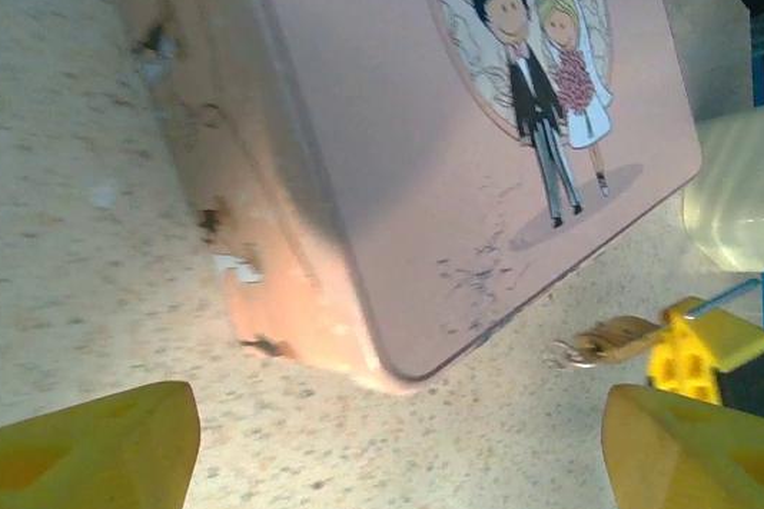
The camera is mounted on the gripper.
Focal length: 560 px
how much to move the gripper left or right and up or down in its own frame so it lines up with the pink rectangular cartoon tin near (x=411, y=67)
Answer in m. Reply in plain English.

It's 0.003 metres right and 0.036 metres up.

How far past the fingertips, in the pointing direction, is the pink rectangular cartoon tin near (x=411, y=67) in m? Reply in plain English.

0.095 metres ahead.

